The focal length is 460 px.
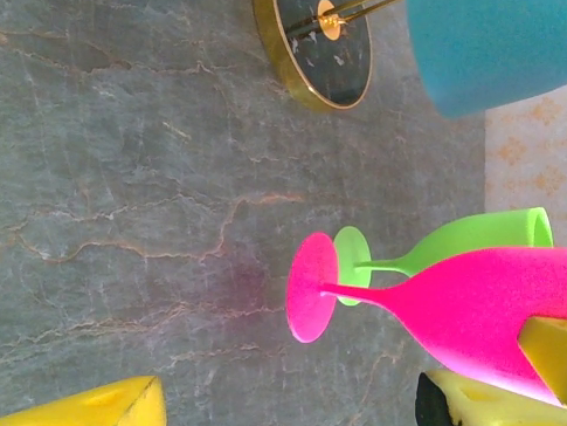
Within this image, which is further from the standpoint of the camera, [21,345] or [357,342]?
[357,342]

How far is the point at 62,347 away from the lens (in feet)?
0.723

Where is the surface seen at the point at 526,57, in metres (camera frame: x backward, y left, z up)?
(-0.203, -0.107, 0.068)

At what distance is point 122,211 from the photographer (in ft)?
0.828

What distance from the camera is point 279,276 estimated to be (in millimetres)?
354

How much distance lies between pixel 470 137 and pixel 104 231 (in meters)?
0.694

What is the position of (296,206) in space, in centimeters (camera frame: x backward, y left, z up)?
(-37.8, -1.1, 0.5)

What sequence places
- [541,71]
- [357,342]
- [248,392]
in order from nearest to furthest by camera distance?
1. [541,71]
2. [248,392]
3. [357,342]

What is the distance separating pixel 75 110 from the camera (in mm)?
237

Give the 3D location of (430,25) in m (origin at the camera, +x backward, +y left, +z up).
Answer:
(-0.215, -0.068, 0.087)

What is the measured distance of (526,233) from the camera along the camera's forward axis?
31.0cm

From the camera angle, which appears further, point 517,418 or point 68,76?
point 68,76

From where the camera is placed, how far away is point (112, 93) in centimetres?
25.5

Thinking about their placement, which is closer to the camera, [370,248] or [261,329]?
[261,329]

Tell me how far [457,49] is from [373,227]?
0.931ft

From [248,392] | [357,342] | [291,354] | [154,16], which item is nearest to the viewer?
[154,16]

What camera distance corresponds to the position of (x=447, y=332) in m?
0.247

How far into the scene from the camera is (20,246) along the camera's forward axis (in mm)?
210

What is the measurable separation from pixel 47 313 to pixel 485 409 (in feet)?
0.673

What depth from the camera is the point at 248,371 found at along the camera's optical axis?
31.8cm

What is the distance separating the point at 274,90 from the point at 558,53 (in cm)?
21.3

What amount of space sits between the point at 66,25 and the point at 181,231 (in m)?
0.127

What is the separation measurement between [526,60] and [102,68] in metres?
0.212
